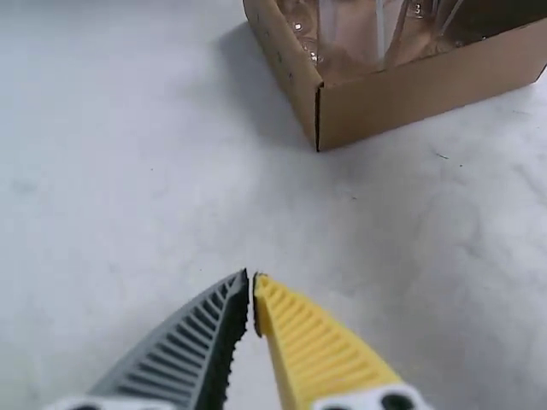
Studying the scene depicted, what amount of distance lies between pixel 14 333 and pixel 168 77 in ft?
0.634

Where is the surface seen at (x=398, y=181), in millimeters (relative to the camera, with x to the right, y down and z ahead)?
(70, -14, 220)

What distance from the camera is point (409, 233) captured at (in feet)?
0.660

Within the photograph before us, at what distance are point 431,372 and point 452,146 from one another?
13.1 centimetres

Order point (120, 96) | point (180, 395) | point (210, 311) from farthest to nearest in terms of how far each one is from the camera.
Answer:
point (120, 96)
point (210, 311)
point (180, 395)

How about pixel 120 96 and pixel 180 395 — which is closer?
pixel 180 395

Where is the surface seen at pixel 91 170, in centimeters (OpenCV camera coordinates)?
(-11.7, -2.3, 24.7)

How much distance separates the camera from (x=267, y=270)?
197mm

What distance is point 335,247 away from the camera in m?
0.201

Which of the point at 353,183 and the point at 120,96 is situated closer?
the point at 353,183

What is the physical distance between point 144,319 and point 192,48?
0.214m

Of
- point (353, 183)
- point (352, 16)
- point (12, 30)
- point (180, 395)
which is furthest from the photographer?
point (12, 30)

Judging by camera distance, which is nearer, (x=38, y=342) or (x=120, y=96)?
(x=38, y=342)

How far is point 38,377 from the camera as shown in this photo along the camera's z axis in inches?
7.07

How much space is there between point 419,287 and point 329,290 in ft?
0.139

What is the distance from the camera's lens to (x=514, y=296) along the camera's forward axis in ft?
0.583

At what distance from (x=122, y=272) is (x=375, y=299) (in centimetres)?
13.1

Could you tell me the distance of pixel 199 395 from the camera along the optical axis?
8.1 centimetres

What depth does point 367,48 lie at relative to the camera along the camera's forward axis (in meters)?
0.186

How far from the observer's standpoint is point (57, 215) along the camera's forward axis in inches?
9.03

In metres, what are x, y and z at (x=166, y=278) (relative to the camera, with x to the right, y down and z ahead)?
(-0.056, 0.038, 0.201)

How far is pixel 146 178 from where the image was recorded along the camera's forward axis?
239 millimetres

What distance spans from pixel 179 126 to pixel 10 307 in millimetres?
142
